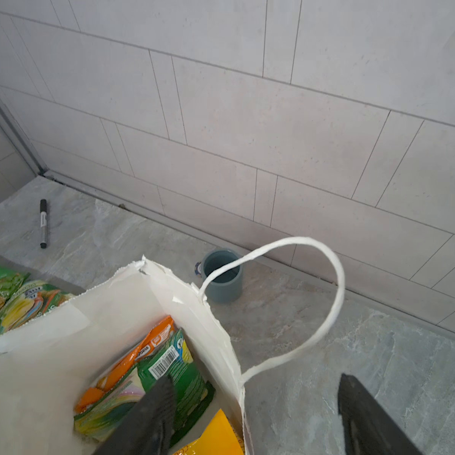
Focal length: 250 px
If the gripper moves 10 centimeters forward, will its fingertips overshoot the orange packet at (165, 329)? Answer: no
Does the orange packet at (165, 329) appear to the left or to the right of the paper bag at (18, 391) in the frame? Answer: right
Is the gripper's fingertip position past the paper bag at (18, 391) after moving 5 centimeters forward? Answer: no
